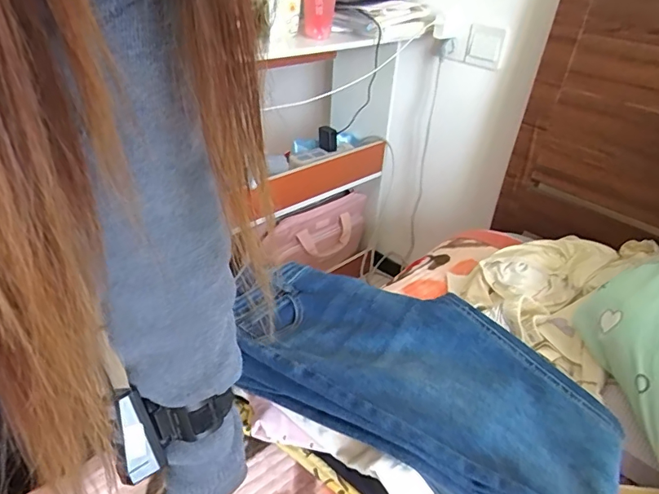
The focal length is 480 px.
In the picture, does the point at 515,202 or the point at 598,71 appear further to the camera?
the point at 515,202

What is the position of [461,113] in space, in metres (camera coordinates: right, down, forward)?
(0.313, -0.317, 1.132)

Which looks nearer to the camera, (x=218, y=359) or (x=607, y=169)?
(x=218, y=359)

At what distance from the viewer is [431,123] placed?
3.915ft

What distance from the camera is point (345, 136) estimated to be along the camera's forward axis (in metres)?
1.337

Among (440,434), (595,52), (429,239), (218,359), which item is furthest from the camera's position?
(429,239)

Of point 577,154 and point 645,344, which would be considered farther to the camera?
point 577,154

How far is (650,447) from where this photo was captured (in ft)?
1.826

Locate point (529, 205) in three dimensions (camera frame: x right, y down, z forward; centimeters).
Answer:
(44.7, -9.2, 106.2)

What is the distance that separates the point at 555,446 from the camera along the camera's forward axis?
47.2cm

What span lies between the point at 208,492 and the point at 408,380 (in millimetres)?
228

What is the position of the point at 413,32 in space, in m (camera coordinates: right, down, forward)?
(0.190, -0.484, 1.072)

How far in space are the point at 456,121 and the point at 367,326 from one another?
736 mm

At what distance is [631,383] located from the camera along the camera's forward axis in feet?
1.874

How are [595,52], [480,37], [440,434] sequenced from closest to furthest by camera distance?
[440,434] → [595,52] → [480,37]

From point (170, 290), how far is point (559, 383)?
43.7cm

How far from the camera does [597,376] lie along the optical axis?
639 millimetres

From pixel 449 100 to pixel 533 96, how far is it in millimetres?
225

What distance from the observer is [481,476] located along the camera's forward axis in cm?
41.2

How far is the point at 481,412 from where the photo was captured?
0.484 meters

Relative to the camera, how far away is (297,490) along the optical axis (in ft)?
1.736

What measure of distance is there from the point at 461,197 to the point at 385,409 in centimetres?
81.8

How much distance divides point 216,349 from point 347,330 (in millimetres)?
239
